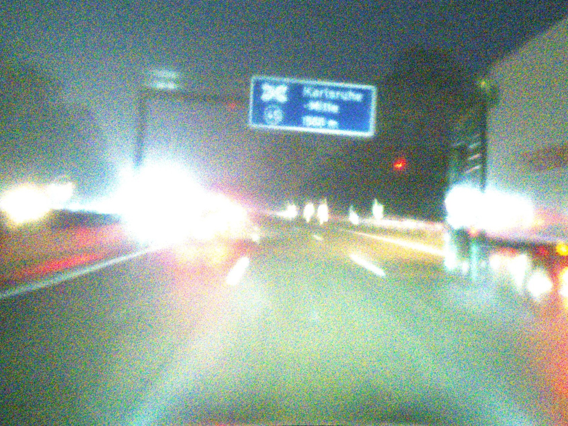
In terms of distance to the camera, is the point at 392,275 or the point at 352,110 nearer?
the point at 392,275

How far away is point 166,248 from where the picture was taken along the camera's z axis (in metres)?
24.2

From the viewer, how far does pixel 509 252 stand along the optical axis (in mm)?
9941

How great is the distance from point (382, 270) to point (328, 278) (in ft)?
8.02

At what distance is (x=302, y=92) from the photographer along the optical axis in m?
29.8

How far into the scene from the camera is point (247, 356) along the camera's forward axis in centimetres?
618

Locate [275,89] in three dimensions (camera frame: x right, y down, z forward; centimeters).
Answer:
(-43, -611, 2984)

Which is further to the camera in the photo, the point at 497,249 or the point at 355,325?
the point at 497,249

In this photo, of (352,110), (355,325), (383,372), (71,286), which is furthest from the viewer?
(352,110)

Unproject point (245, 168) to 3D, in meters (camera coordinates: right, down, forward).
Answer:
(-1.98, -2.21, 29.87)

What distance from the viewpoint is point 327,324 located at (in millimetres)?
7930

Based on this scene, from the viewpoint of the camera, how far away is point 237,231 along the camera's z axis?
24.2 meters

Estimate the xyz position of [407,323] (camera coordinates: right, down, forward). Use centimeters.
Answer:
(169, 144, 777)

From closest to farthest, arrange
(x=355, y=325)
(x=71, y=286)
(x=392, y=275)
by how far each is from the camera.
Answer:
1. (x=355, y=325)
2. (x=71, y=286)
3. (x=392, y=275)

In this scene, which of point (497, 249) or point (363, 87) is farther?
point (363, 87)

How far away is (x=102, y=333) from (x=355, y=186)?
78.6 feet

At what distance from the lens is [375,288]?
1147cm

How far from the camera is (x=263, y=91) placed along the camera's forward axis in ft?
97.7

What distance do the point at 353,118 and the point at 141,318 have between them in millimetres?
23250

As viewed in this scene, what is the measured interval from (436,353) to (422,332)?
3.50ft

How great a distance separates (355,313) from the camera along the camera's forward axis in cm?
858

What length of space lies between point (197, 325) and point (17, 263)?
786 cm

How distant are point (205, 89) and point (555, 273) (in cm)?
2458
